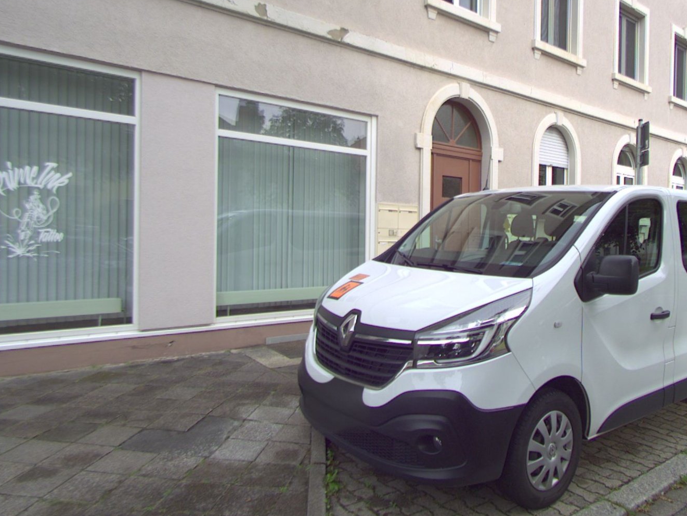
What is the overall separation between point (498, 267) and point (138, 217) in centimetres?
405

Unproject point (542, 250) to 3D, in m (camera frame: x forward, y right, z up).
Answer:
(3.11, 1.24, 0.04)

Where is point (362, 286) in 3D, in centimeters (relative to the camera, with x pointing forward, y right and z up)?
(337, 13, -17)

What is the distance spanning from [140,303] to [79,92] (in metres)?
2.20

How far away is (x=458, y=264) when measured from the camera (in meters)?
3.27

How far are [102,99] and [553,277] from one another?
16.3 ft

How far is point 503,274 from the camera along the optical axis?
116 inches

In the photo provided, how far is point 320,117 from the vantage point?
283 inches

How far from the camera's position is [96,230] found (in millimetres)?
5721

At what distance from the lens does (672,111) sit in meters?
12.0

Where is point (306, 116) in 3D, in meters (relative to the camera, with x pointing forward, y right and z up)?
(7.07, -0.50, 1.86)

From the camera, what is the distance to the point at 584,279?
2.93 m

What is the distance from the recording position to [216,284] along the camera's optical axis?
6.12m

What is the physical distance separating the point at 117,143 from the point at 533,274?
4.77 metres

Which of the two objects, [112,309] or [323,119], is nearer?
[112,309]

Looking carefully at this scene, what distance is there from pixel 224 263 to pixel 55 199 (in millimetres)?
1892

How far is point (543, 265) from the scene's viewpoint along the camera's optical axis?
2805mm

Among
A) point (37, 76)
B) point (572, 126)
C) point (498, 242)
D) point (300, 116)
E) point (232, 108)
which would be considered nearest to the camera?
point (498, 242)

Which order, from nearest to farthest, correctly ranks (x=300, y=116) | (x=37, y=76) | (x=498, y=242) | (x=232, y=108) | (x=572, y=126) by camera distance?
(x=498, y=242)
(x=37, y=76)
(x=232, y=108)
(x=300, y=116)
(x=572, y=126)

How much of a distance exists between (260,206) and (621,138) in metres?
8.37

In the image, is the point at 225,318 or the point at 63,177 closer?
the point at 63,177

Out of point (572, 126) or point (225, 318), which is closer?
point (225, 318)

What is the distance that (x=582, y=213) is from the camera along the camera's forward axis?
10.5 ft
